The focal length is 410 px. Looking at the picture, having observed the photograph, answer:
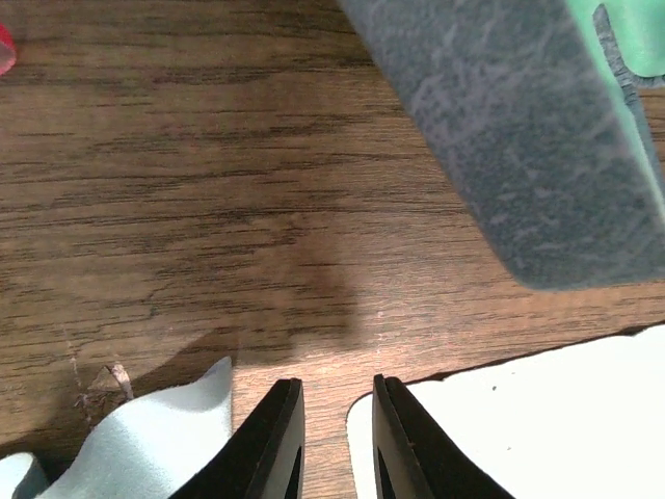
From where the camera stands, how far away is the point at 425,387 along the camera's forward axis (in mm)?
116

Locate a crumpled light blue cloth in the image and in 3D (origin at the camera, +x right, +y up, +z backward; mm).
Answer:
(156,441), at (-46, -47, -102)

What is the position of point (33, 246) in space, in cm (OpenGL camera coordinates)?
(-6.8, 0.1, -9.0)

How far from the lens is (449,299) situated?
10.9 cm

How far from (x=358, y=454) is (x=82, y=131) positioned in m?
0.11

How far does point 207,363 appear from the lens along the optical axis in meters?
0.10

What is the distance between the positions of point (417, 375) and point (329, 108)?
0.07 m

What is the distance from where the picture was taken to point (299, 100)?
89mm

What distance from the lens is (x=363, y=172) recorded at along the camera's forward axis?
0.314ft

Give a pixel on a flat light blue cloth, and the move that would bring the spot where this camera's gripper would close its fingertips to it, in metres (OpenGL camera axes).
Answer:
(540, 416), offset (0.063, -0.016, -0.030)

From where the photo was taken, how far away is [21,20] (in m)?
0.08

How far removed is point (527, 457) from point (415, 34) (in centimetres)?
13.7

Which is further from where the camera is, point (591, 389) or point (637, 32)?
point (591, 389)

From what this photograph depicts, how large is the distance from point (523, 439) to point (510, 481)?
1.7cm

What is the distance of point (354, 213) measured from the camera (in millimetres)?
98

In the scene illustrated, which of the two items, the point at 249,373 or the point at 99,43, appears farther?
the point at 249,373

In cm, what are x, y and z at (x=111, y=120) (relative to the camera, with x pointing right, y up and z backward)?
(-4.8, 2.8, -8.5)

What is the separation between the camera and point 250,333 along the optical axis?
104 millimetres
